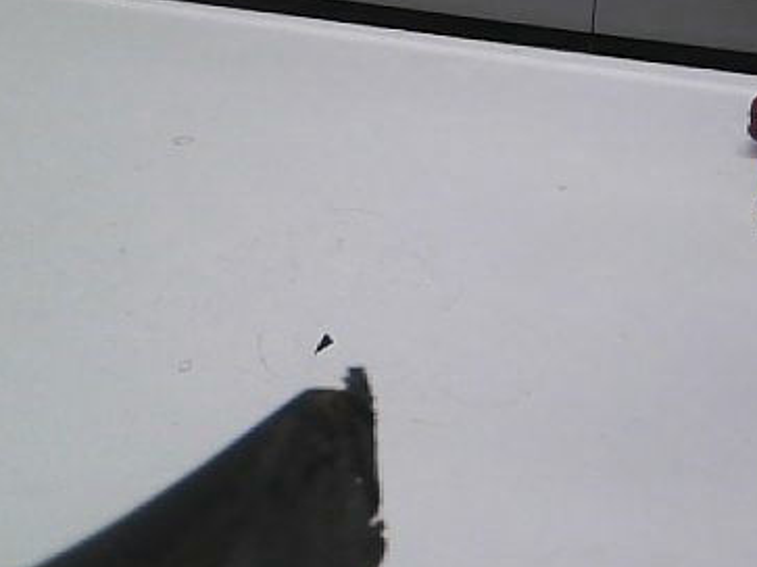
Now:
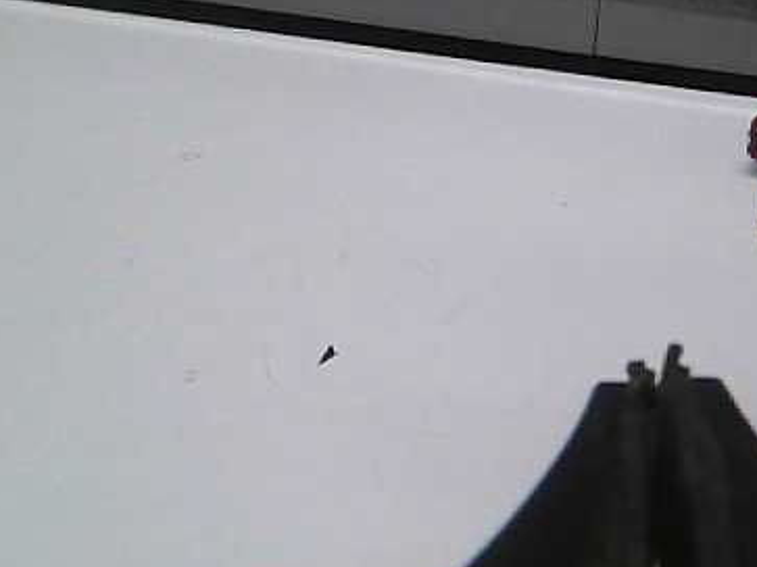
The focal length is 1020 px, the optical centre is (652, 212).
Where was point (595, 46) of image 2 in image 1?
[593, 24]
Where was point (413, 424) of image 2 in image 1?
[410, 414]
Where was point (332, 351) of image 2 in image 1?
[328, 339]
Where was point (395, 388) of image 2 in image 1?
[391, 378]
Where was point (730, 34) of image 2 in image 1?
[731, 10]
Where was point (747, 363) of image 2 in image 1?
[747, 350]
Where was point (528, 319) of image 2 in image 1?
[526, 306]
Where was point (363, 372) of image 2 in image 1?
[360, 360]
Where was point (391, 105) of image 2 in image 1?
[385, 85]
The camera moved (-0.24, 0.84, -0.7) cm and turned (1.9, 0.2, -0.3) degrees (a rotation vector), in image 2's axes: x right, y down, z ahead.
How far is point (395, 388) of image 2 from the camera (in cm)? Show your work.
In image 1: (391, 378)
Lens distortion: small
Corrected for the turn = (391, 378) rotated by (-1.9, -0.2, 0.3) degrees = (385, 412)
Shift in y = 412 - 388 = 24 px
Pixels from centre = 412 - 212 = 200 px
Depth = (focal length * move down - pixels from centre * move ahead) / shift = (1020 * 0.84 - 200 * (-0.7)) / 24 = (856.8 - (-140)) / 24 = 996.8 / 24 = 41.5 cm
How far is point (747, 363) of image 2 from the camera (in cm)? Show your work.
In image 1: (747, 350)
Lens distortion: small
Corrected for the turn = (747, 350) rotated by (-1.9, -0.2, 0.3) degrees = (743, 385)
Shift in y = 385 - 363 = 22 px
Pixels from centre = 385 - 212 = 173 px
Depth = (focal length * move down - pixels from centre * move ahead) / shift = (1020 * 0.84 - 173 * (-0.7)) / 22 = (856.8 - (-121.1)) / 22 = 977.9 / 22 = 44.4 cm
